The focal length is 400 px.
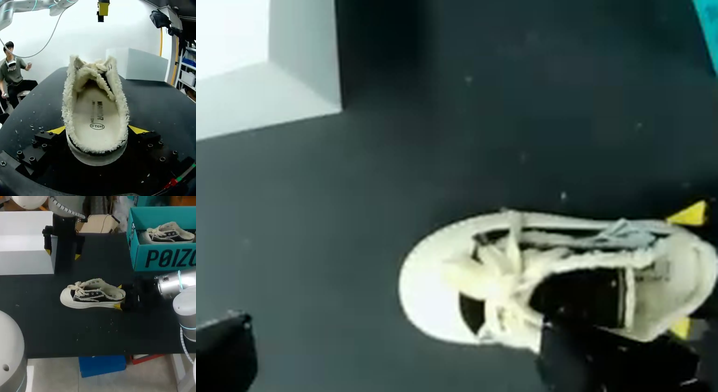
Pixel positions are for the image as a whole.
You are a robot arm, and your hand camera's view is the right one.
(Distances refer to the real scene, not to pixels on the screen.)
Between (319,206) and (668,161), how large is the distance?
32.0 cm

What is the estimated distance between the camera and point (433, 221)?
329 millimetres

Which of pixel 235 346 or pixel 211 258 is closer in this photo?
pixel 235 346

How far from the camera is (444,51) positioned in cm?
33.0

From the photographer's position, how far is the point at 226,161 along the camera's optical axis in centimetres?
32.9

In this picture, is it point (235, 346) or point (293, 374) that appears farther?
point (293, 374)

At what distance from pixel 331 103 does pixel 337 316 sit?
0.610ft

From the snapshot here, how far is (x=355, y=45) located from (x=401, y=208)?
0.153 meters

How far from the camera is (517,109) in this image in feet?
1.083

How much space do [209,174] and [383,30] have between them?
218 millimetres

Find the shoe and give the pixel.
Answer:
[562,276]

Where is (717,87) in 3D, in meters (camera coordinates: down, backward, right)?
(-0.106, -0.329, 0.271)

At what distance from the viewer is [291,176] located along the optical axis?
0.329 metres

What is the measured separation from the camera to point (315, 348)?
329 mm

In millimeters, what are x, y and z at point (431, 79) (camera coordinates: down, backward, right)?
(-100, -331, -20)

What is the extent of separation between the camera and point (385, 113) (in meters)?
0.330

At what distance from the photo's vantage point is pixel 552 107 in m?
0.330
